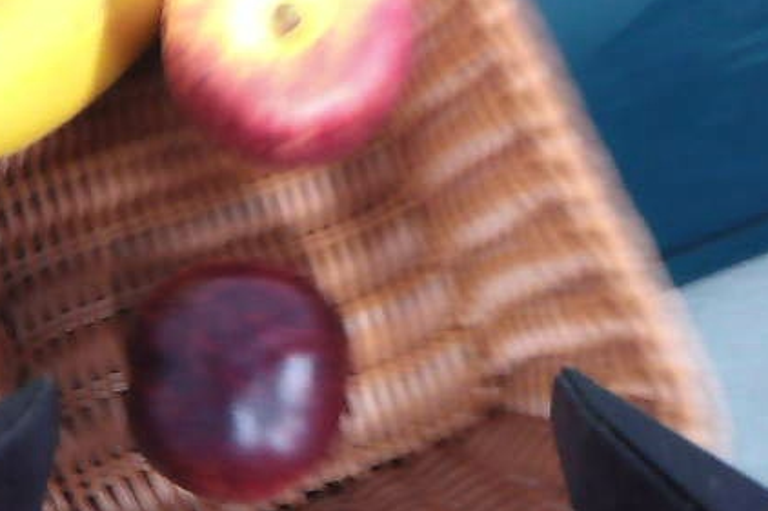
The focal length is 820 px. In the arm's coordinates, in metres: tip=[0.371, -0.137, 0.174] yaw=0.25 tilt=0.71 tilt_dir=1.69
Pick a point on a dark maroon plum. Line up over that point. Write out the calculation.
Dark maroon plum: at (235, 344)
Spot straight below the gripper: (279, 432)
Error right in the image ≈ -0.011 m
Error up in the image ≈ 0.019 m
Image right, in the arm's axes = (cos(yaw), sin(yaw)) = (cos(0.25), sin(0.25)) = (0.969, 0.247)
Image up, in the arm's axes = (-sin(yaw), cos(yaw)) = (-0.247, 0.969)
Move = error right × image right + error up × image up = -0.011 × (0.969, 0.247) + 0.019 × (-0.247, 0.969) = (-0.015, 0.016) m
Target = tip + move = (0.371, -0.137) + (-0.015, 0.016) = (0.356, -0.121) m
Length of the move = √((-0.015)² + 0.016²) = 0.022 m
Lined up to begin with (within 0.02 m)? 0.022 ≥ 0.02, so no
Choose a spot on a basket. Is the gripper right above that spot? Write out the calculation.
Basket: at (479, 253)
Spot straight below the gripper: (279, 432)
Error right in the image ≈ 0.063 m
Error up in the image ≈ 0.055 m
Image right, in the arm's axes = (cos(yaw), sin(yaw)) = (cos(0.25), sin(0.25)) = (0.969, 0.247)
Image up, in the arm's axes = (-sin(yaw), cos(yaw)) = (-0.247, 0.969)
Move = error right × image right + error up × image up = 0.063 × (0.969, 0.247) + 0.055 × (-0.247, 0.969) = (0.047, 0.069) m
Target = tip + move = (0.371, -0.137) + (0.047, 0.069) = (0.418, -0.068) m
Length of the move = √(0.047² + 0.069²) = 0.083 m
Lined up (within 0.02 m)? 0.083 ≥ 0.02, so no
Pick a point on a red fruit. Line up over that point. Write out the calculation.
Red fruit: at (288, 2)
Spot straight below the gripper: (279, 432)
Error right in the image ≈ 0.001 m
Error up in the image ≈ 0.107 m
Image right, in the arm's axes = (cos(yaw), sin(yaw)) = (cos(0.25), sin(0.25)) = (0.969, 0.247)
Image up, in the arm's axes = (-sin(yaw), cos(yaw)) = (-0.247, 0.969)
Move = error right × image right + error up × image up = 0.001 × (0.969, 0.247) + 0.107 × (-0.247, 0.969) = (-0.025, 0.104) m
Target = tip + move = (0.371, -0.137) + (-0.025, 0.104) = (0.346, -0.033) m
Length of the move = √((-0.025)² + 0.104²) = 0.107 m
Lined up to begin with (within 0.02 m)? 0.107 ≥ 0.02, so no
